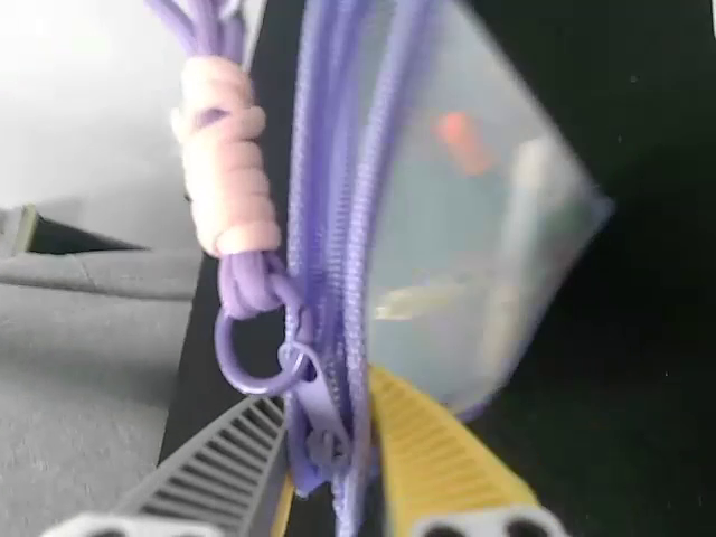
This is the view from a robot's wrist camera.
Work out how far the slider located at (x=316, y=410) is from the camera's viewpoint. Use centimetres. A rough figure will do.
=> 12 centimetres
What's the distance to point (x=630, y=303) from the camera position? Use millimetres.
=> 258 millimetres
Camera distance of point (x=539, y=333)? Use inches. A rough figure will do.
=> 11 inches
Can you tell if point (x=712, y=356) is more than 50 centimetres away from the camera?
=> No
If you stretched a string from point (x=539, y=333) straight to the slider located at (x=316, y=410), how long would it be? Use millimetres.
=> 208 millimetres
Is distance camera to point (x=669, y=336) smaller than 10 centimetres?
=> No
